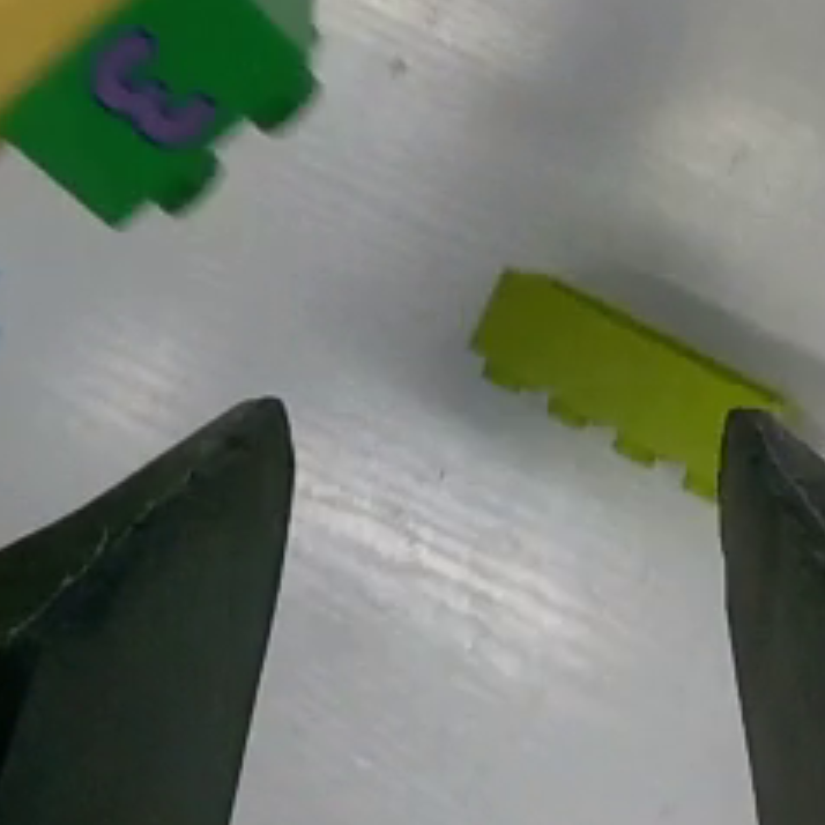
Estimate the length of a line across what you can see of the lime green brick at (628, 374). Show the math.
True span ~ 2.1 cm
Opposite edges: (602, 424), (651, 332)
Span in the image = sqrt((651 - 602)**2 + (424 - 332)**2) = 104 px
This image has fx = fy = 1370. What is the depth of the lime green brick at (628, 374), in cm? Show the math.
Depth = focal length * true span / span in the image = 1370 * 2.1 / 104 = 27.7 cm
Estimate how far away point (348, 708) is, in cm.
31.6
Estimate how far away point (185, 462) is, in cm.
12.3
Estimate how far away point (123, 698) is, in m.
0.093
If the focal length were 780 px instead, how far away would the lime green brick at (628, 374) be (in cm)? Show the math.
Depth = focal length * true span / span in the image = 780 * 2.1 / 104 = 15.8 cm
